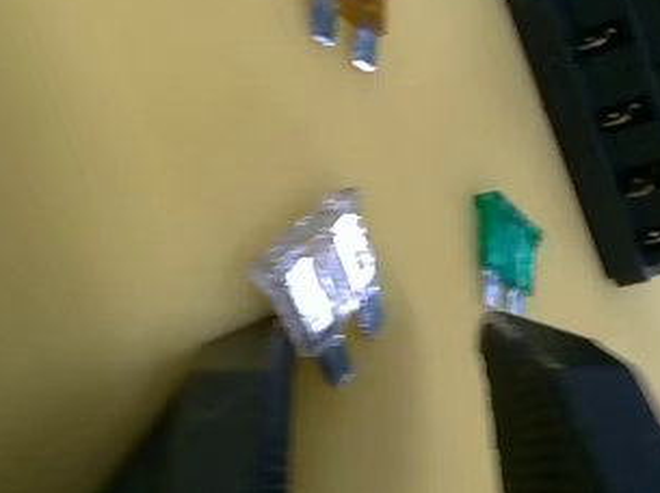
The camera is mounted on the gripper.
Prompt: Check: the grey fuse seen at (323, 280) nearer than 6 inches to camera?
Response: yes

Prompt: Which sits closer to the camera, the point at (323, 427) or the point at (74, 461), in this frame?
Response: the point at (74, 461)

Prompt: Which is at less depth: the point at (241, 340) or the point at (606, 174)?
Response: the point at (241, 340)

Prompt: Tell me which of the point at (317, 223) and the point at (24, 5) sits nearer to the lens.
Response: the point at (24, 5)

